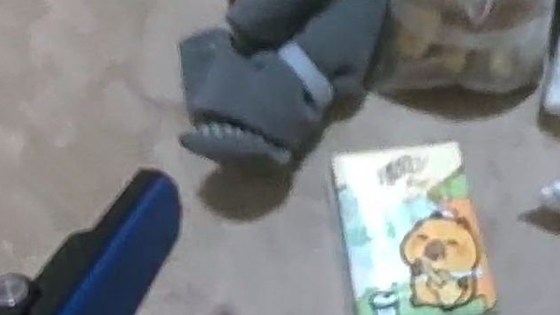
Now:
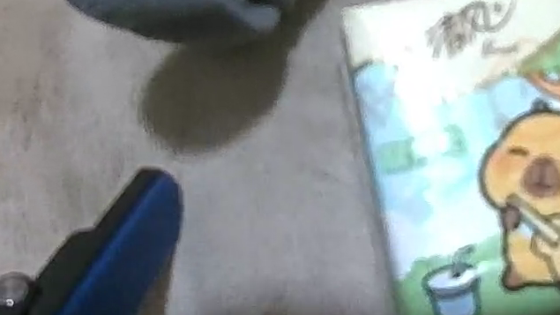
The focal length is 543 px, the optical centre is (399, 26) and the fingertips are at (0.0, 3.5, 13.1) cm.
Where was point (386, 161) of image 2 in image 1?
[352, 238]
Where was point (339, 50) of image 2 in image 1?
[328, 177]
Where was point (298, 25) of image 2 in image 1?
[301, 158]
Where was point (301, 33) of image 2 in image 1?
[302, 162]
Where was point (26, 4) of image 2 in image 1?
[124, 129]
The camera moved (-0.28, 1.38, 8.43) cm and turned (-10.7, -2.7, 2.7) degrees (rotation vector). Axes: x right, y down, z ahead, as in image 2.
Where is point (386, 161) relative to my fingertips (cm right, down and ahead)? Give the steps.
In image 1: (352, 238)
Lens distortion: too large to triangulate
Estimated depth ≈ 8.4 cm
Right of the camera = (x - centre x) × depth / focal length = (386 - 399) × 8.4 / 543 = -0.2 cm
Down from the camera = (y - centre y) × depth / focal length = (161 - 26) × 8.4 / 543 = 2.1 cm
From the fingertips = (right, down, depth) - fingertips = (-0.2, 2.1, 8.4) - (0.0, 3.5, 13.1) = (-0.2, -1.4, -4.7) cm
Between the fingers? no
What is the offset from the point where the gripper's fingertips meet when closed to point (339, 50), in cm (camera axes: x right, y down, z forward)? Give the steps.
In image 1: (328, 177)
Lens distortion: too large to triangulate
Estimated depth ≈ 11.8 cm
Right of the camera = (x - centre x) × depth / focal length = (339 - 399) × 11.8 / 543 = -1.3 cm
Down from the camera = (y - centre y) × depth / focal length = (50 - 26) × 11.8 / 543 = 0.5 cm
From the fingertips = (right, down, depth) - fingertips = (-1.3, 0.5, 11.8) - (0.0, 3.5, 13.1) = (-1.3, -3.0, -1.3) cm
Between the fingers? no
